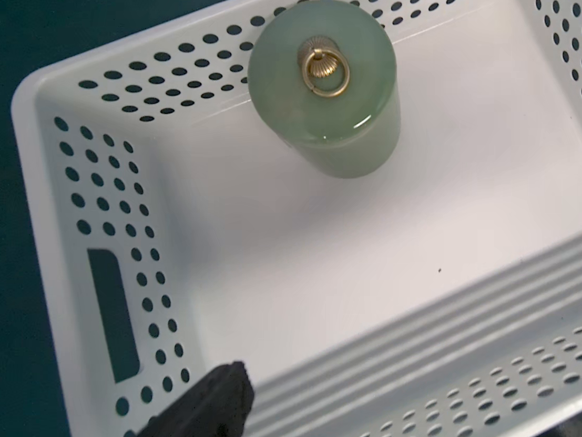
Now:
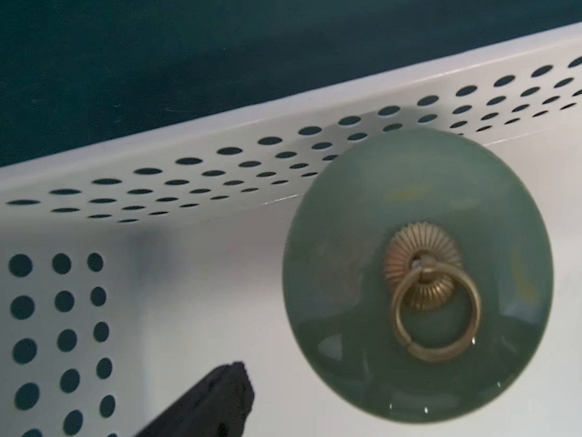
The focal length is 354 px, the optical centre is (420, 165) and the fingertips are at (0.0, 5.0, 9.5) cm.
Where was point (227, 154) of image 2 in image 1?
[209, 42]
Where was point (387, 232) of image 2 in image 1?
[299, 45]
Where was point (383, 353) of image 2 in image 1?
[302, 101]
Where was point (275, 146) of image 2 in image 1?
[238, 36]
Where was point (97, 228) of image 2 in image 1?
[126, 122]
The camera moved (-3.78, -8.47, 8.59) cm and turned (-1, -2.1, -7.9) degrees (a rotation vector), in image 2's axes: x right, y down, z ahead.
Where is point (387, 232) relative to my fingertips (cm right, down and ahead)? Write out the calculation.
Match in image 1: (299, 45)
Lens distortion: small, but non-square pixels can throw off triangulation
Depth ≈ 9.6 cm
Right of the camera = (x - centre x) × depth / focal length = (387 - 420) × 9.6 / 354 = -0.9 cm
Down from the camera = (y - centre y) × depth / focal length = (232 - 165) × 9.6 / 354 = 1.8 cm
Offset = (right, down, depth) - fingertips = (-0.9, 1.8, 9.6) - (0.0, 5.0, 9.5) = (-0.9, -3.2, 0.1) cm
If I closed now, would that point be between the fingertips? no
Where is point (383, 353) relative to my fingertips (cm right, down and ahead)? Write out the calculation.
Match in image 1: (302, 101)
Lens distortion: small
Corrected for the turn = (302, 101) rotated by (1, 2.1, 7.9) degrees = (326, 81)
Parallax in y = 81 - 353 = -272 px
Pixels from centre = 81 - 165 = -84 px
Depth = (focal length × move down - pixels from centre × move ahead) / parallax = (354 × (-8.47) - (-84) × 8.59) / (-272) = (-2998.38 - (-721.56)) / (-272) = -2276.82 / (-272) = 8.4 cm
Right of the camera ≈ -0.9 cm
Down from the camera ≈ 4.1 cm
Offset = (right, down, depth) - fingertips = (-0.9, 4.1, 8.4) - (0.0, 5.0, 9.5) = (-0.9, -0.9, -1.1) cm
If I closed now, would that point be between the fingertips? maybe
